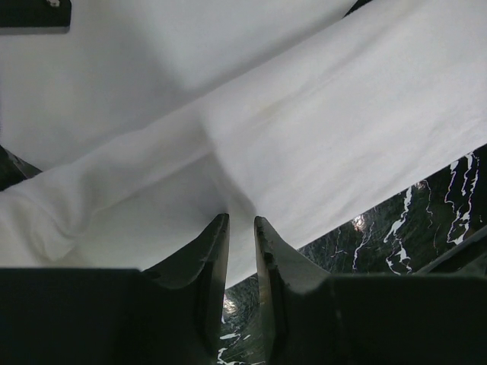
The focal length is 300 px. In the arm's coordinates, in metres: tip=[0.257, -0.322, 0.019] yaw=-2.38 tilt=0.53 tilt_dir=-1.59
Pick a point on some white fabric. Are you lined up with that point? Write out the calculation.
White fabric: pixel (316, 134)
Going straight down, the gripper lands at: (236, 217)
Gap right in the picture ≈ 0.041 m
Gap up in the picture ≈ 0.041 m
Picture right, in the arm's axes = (cos(yaw), sin(yaw)) = (cos(-2.38), sin(-2.38)) = (-0.724, -0.690)
Picture up, in the arm's axes = (-sin(yaw), cos(yaw)) = (0.690, -0.724)
Move = gap right · picture right + gap up · picture up = 0.041 · (-0.724, -0.690) + 0.041 · (0.690, -0.724) = (-0.001, -0.058) m
Goal = tip + move = (0.257, -0.322) + (-0.001, -0.058) = (0.256, -0.380) m
Distance to move = √((-0.001)² + (-0.058)²) = 0.058 m
Lined up (within 0.02 m)? 0.058 ≥ 0.02, so no
